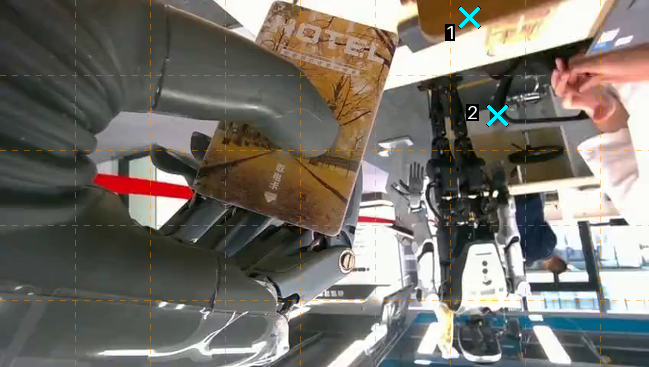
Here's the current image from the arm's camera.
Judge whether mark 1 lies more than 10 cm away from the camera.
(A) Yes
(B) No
A
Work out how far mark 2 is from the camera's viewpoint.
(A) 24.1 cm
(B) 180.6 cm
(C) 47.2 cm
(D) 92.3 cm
D
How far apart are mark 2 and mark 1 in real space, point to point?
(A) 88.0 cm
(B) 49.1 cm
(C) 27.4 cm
A
